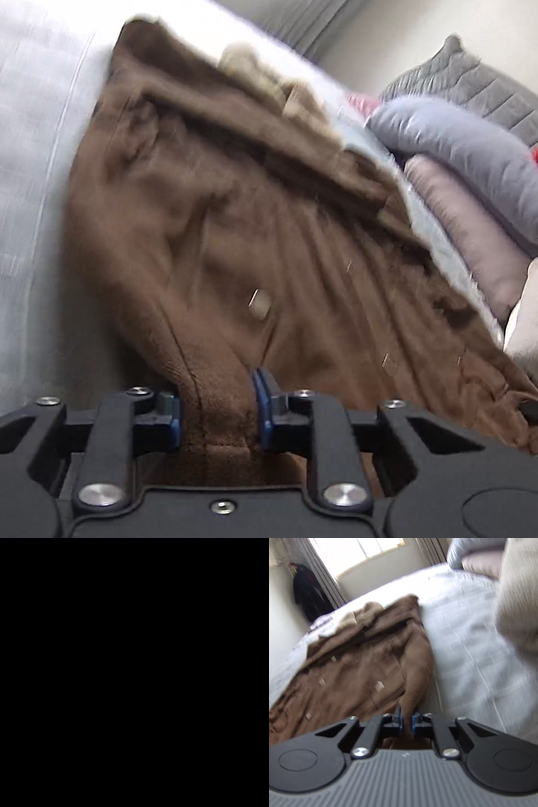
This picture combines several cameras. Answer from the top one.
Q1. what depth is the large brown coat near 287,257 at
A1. 36 cm

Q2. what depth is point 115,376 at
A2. 19 cm

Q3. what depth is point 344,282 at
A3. 39 cm

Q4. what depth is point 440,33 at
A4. 188 cm

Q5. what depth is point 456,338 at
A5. 50 cm

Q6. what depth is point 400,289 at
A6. 48 cm

